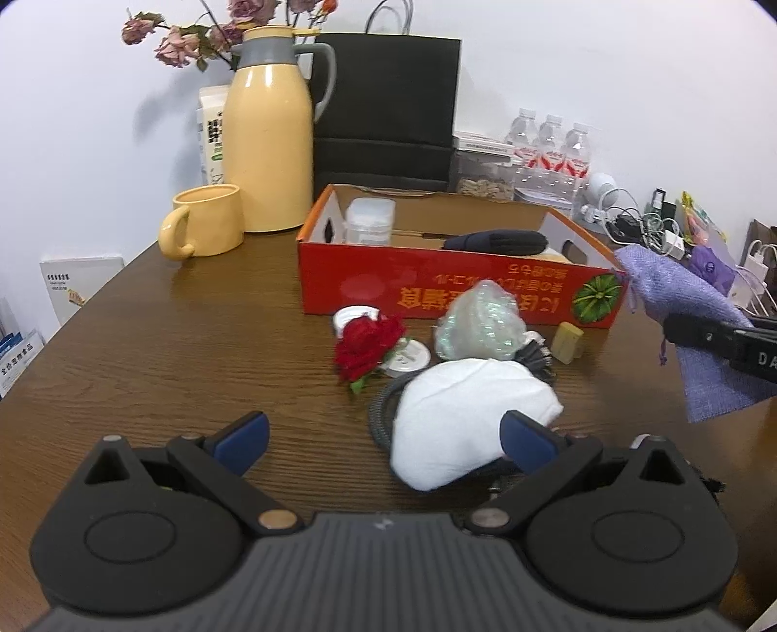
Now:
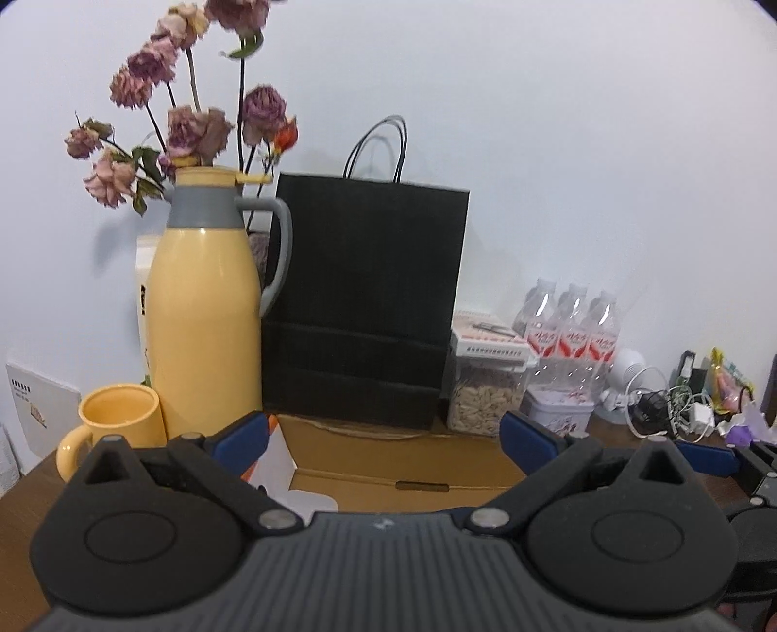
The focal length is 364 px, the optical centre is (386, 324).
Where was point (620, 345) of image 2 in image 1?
[594, 170]
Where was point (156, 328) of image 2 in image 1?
[236, 135]
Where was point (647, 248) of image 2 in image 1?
[615, 96]
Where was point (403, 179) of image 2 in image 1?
[410, 33]
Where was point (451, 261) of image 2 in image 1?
[450, 87]
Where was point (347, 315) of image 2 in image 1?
[373, 128]
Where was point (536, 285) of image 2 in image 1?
[519, 114]
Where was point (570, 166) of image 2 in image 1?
[544, 29]
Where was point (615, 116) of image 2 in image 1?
out of view
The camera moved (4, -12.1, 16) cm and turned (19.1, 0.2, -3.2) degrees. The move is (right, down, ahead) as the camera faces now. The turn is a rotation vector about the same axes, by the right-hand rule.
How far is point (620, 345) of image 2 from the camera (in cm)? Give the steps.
Same point in image 1: (594, 170)
Lens distortion: too large to triangulate
Depth by eye: about 58.6 cm
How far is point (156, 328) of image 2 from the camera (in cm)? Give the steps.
Same point in image 1: (236, 135)
Lens distortion: too large to triangulate
Depth by eye: about 31.9 cm
